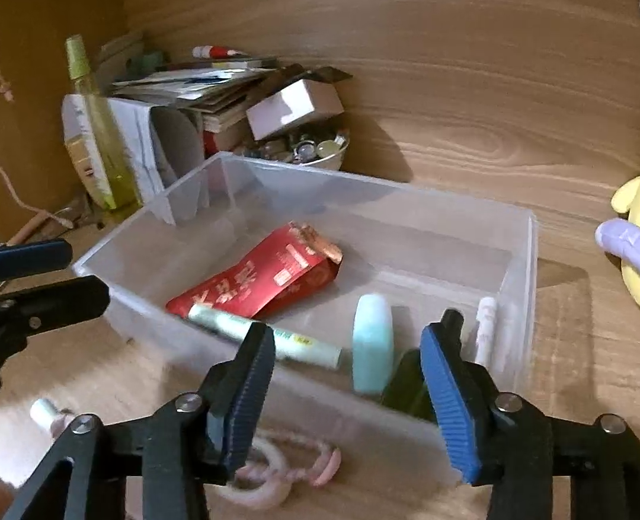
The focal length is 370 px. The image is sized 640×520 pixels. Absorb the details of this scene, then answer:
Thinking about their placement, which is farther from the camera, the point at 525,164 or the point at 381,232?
the point at 525,164

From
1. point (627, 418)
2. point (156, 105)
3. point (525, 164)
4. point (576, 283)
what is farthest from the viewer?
point (525, 164)

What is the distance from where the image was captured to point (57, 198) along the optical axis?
1.378 feet

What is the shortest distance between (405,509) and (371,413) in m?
0.08

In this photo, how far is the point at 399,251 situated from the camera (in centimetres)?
27.7

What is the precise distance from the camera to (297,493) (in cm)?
16.6

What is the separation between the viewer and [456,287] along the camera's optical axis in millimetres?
263

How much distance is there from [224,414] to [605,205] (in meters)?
0.38

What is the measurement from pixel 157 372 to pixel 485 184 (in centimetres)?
34.4

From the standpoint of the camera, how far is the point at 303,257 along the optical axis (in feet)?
0.86

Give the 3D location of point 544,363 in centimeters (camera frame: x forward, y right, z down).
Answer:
(20.4, 14.7, 7.1)

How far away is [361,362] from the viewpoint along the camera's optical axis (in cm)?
21.1

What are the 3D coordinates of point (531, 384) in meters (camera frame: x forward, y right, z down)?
(0.195, 0.132, 0.081)

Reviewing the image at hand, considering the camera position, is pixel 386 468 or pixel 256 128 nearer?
pixel 386 468

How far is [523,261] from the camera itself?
0.609 feet

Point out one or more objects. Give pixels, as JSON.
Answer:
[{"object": "pink looped cord", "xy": [269, 472]}]

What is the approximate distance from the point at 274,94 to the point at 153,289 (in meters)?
0.20

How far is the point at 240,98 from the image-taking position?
341 mm
